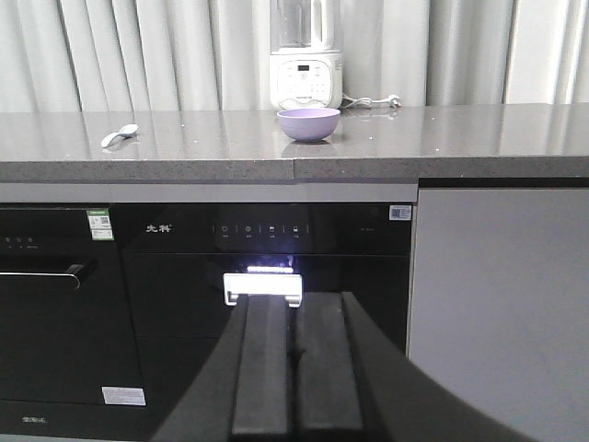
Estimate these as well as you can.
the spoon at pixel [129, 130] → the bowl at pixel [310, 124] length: 455 millimeters
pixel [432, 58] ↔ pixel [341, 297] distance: 1418 millimeters
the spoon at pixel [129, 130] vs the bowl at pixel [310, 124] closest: the bowl
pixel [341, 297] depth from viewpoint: 110 millimeters
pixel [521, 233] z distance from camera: 852 millimeters
